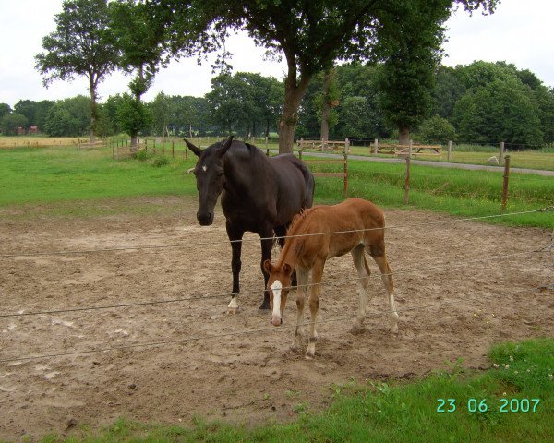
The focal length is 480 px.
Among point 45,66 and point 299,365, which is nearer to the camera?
point 299,365

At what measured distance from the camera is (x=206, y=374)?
4.47m

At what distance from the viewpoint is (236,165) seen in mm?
6207

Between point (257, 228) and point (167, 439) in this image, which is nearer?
point (167, 439)

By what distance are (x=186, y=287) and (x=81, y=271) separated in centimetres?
219

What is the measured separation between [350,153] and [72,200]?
20.5 meters

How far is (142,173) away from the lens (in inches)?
1016

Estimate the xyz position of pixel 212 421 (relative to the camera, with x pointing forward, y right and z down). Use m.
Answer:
(3.66, -0.49, 1.53)

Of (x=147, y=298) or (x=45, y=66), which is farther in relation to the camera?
(x=45, y=66)

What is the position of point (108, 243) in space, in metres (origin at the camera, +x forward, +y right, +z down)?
(10.09, -3.56, 0.46)

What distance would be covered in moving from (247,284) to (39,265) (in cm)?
398

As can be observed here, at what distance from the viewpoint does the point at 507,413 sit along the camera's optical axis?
357cm

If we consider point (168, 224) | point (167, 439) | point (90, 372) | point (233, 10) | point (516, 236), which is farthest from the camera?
point (233, 10)

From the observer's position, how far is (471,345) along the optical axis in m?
5.04

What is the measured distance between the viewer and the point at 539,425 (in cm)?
337

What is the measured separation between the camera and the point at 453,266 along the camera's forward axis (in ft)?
27.1

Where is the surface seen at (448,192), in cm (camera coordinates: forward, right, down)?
(1622, 582, -99)

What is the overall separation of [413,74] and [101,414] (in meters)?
34.8

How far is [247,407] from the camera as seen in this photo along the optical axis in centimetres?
389

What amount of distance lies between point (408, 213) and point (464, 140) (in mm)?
44212

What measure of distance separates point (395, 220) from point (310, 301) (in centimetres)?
808

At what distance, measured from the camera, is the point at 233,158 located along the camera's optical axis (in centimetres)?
619

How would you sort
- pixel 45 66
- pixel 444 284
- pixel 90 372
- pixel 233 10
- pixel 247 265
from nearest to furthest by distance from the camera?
pixel 90 372, pixel 444 284, pixel 247 265, pixel 233 10, pixel 45 66
